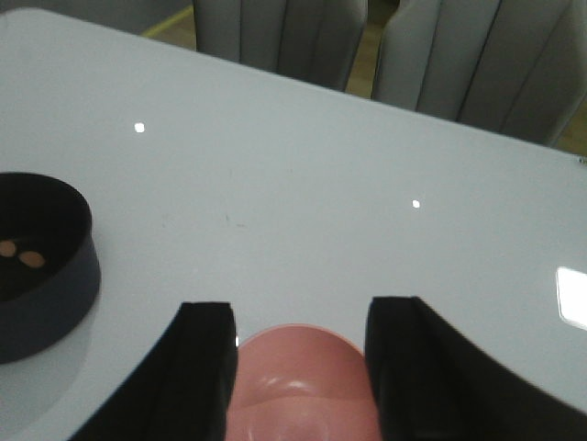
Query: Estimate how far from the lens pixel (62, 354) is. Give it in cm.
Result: It's 41.2 cm away.
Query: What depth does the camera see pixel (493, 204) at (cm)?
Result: Around 64.4 cm.
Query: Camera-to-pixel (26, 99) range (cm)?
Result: It's roughly 73.1 cm from the lens.
